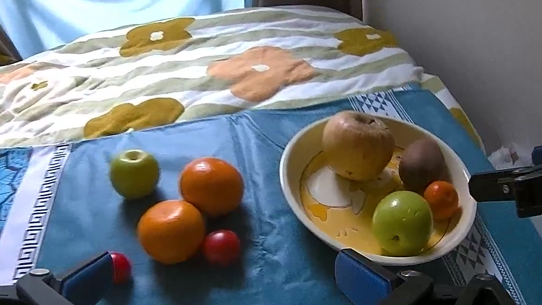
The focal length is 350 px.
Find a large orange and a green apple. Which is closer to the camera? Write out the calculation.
Large orange: pixel (172, 229), depth ≈ 27.7 cm
Green apple: pixel (403, 216), depth ≈ 24.5 cm
Compare the depths: 24.5 < 27.7
Closer: green apple
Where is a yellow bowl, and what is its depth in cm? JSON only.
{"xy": [321, 197], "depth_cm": 32.8}
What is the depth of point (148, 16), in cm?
148.6
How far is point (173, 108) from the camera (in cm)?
81.5
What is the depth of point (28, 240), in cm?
32.9
